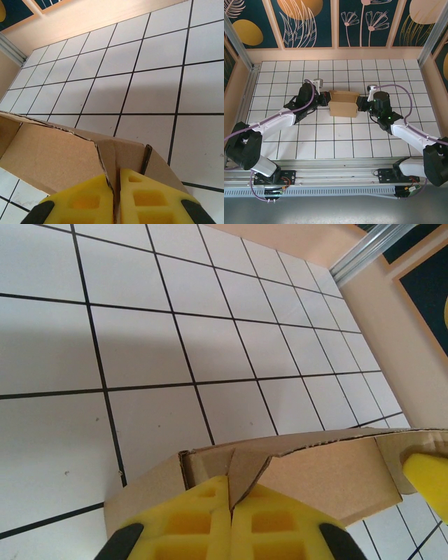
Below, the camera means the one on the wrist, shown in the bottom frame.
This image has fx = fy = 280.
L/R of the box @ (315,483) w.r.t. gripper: right
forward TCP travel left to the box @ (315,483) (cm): 5.0
